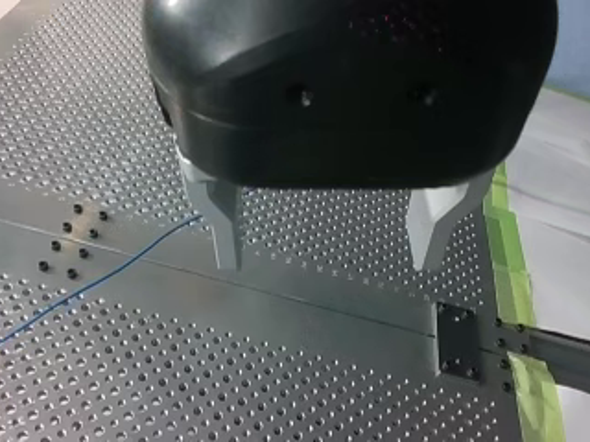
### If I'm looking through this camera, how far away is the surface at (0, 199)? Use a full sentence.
The surface at (0, 199) sits 64.1 centimetres from the camera.

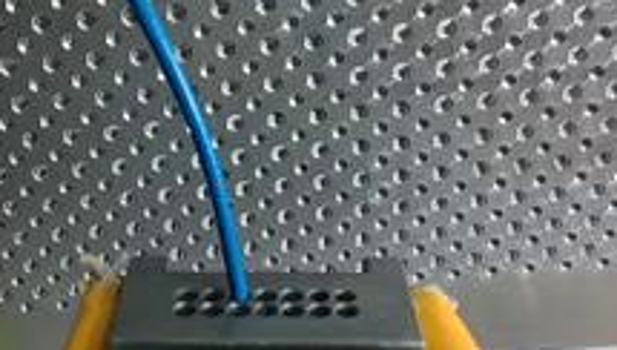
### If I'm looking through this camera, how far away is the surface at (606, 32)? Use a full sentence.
The surface at (606, 32) sits 40.2 centimetres from the camera.

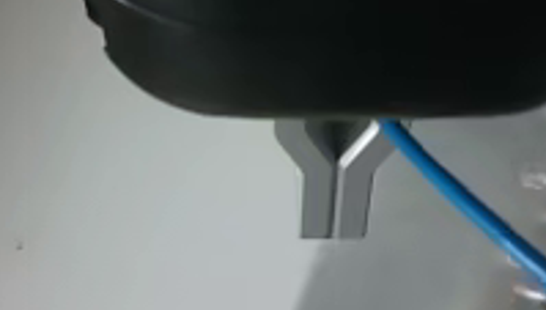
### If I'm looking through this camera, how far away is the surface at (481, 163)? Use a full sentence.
The surface at (481, 163) sits 20.9 centimetres from the camera.

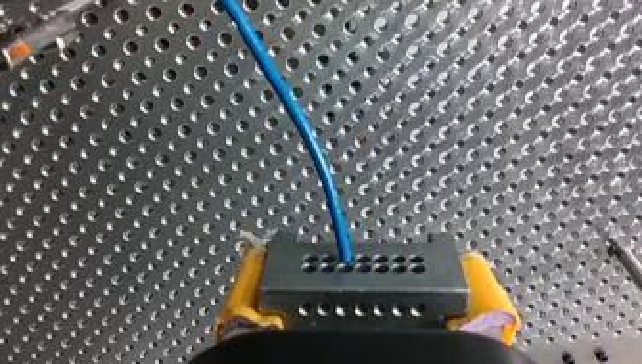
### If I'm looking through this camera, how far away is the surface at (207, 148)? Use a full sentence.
The surface at (207, 148) sits 40.9 centimetres from the camera.

